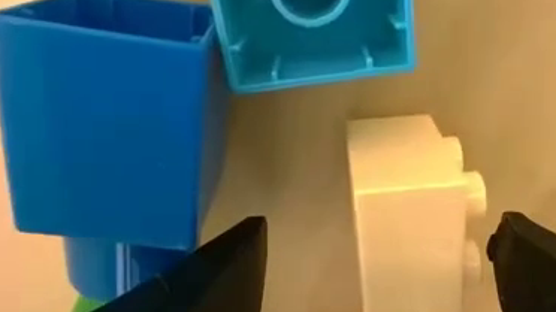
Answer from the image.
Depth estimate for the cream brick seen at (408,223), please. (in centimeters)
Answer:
8.6 cm
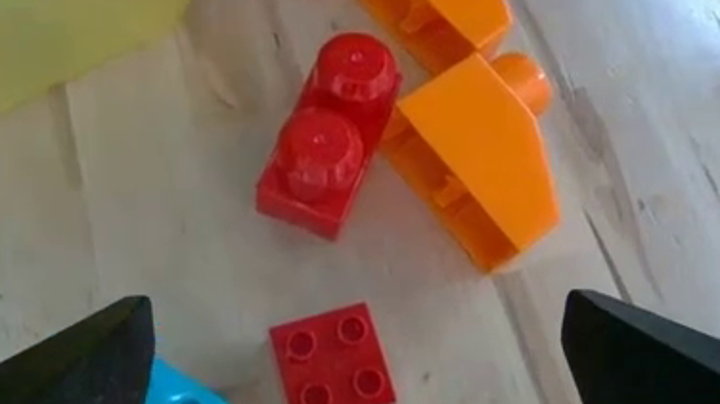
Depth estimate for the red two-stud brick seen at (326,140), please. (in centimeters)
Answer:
19.2 cm
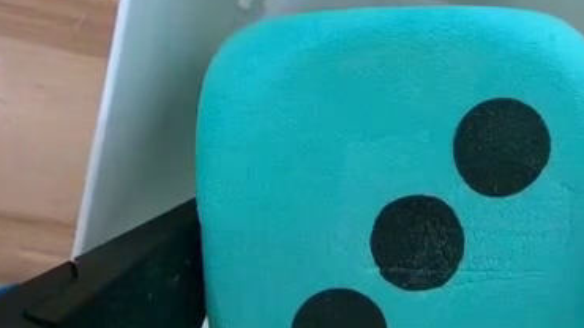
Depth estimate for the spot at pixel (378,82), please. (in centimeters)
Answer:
8.5 cm
